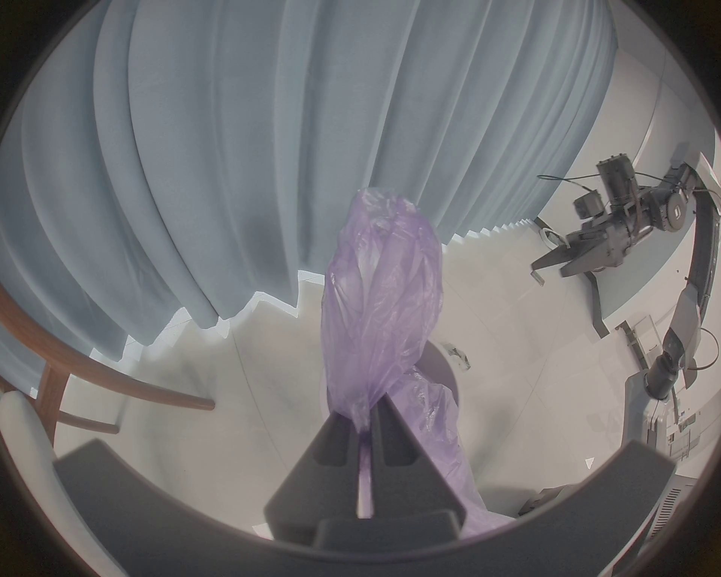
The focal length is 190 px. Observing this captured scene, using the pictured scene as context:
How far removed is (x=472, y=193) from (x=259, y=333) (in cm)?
89.8

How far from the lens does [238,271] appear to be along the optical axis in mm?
431

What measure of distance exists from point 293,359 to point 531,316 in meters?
1.063

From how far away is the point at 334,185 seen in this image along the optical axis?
398mm

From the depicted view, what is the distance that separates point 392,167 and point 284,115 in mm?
323

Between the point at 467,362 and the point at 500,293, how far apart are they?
466 mm

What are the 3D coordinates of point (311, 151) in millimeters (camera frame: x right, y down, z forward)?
(-102, -283, 345)

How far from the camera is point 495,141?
19.28 inches

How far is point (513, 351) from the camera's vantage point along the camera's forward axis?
62.0cm

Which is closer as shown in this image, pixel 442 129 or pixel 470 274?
pixel 442 129

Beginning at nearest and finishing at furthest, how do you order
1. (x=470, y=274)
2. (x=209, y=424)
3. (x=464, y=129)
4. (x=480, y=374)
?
(x=209, y=424)
(x=464, y=129)
(x=480, y=374)
(x=470, y=274)

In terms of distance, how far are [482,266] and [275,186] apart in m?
0.990

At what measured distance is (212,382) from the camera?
38.5 cm

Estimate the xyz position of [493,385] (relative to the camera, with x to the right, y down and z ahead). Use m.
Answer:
(0.437, 0.319, 0.521)

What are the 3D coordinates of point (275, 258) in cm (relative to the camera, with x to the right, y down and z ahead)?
(-19.0, -6.7, 41.3)

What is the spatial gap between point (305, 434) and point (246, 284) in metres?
0.408

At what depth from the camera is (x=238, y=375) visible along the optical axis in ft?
1.362

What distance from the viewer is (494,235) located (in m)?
1.173

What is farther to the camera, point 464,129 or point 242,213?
point 464,129

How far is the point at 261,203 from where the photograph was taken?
315 mm

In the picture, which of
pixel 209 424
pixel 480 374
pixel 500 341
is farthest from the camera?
pixel 500 341

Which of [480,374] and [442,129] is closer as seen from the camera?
[442,129]

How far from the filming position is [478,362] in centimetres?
56.3
